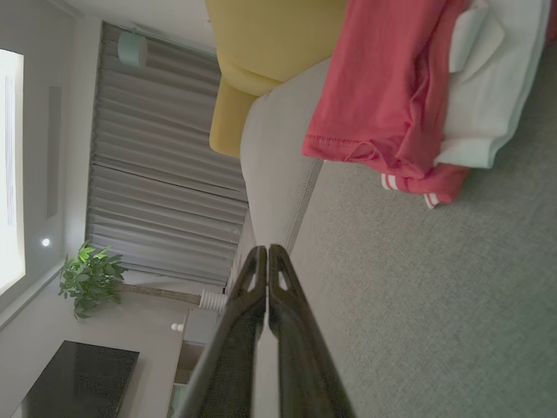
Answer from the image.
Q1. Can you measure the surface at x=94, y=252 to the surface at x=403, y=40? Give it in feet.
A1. around 12.6 ft

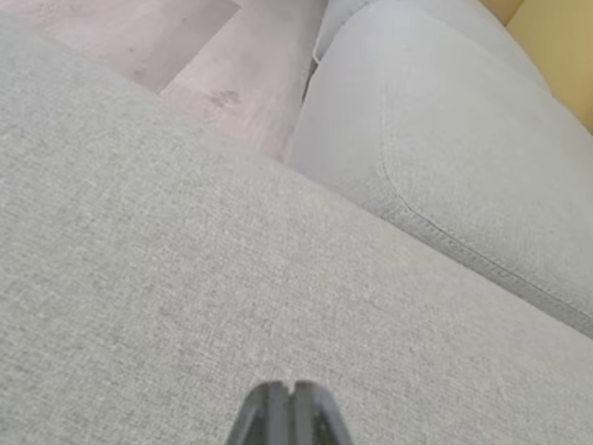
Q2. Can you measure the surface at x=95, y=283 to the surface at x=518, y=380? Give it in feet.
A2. around 0.7 ft

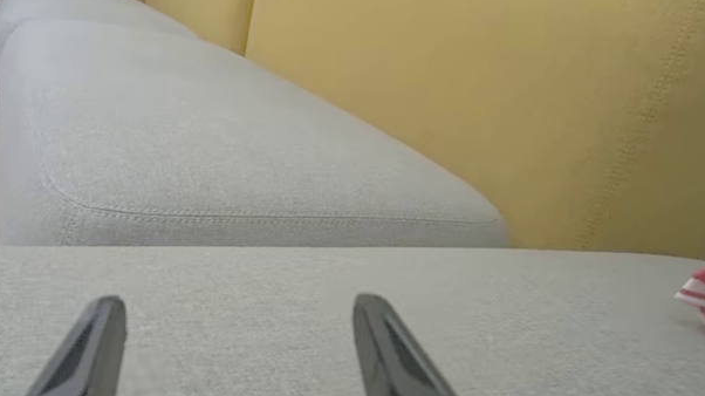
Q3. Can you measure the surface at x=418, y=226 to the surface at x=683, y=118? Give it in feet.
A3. around 1.0 ft

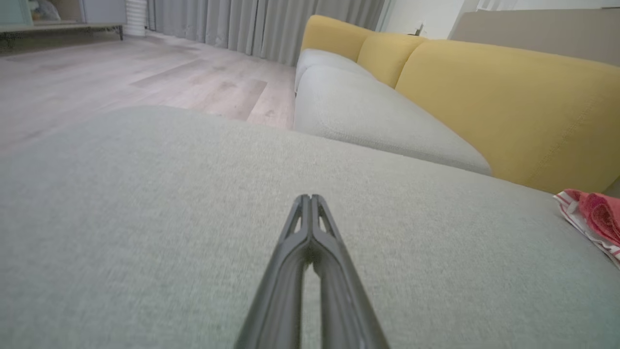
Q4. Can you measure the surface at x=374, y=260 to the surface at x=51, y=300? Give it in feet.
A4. around 0.7 ft

